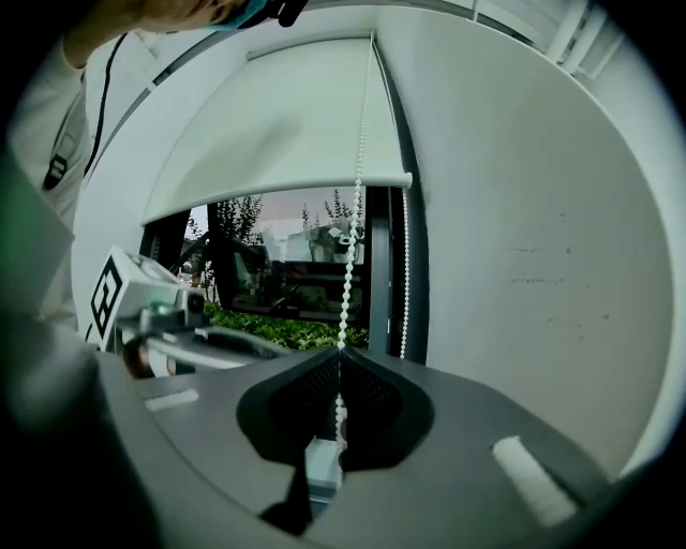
Prompt: Estimate the camera's range to the roller blind at <279, 128>.
Response: 23.0 centimetres

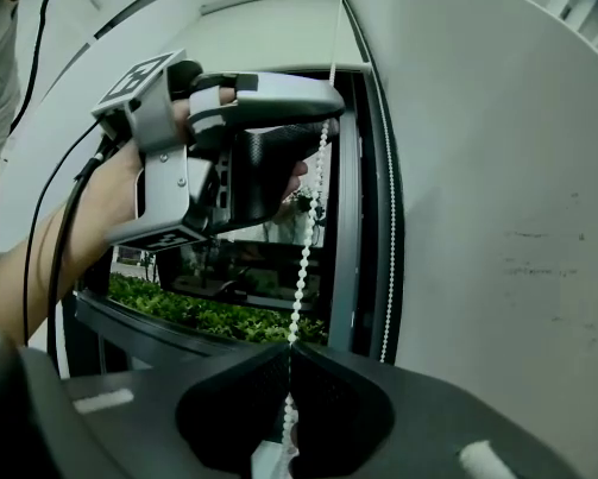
Prompt: Estimate the camera's range to the surface at <155, 140>.
Response: 8.1 centimetres

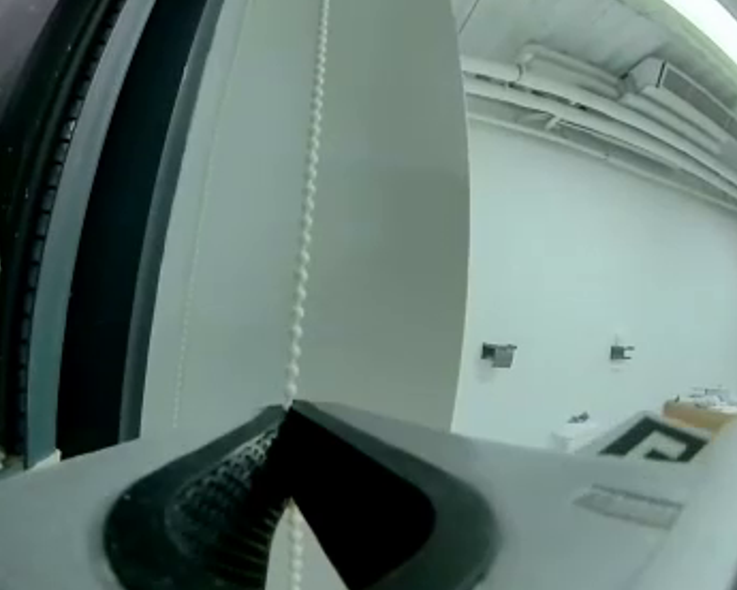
Prompt: Estimate the camera's range to the surface at <456, 202>.
Response: 24.4 centimetres

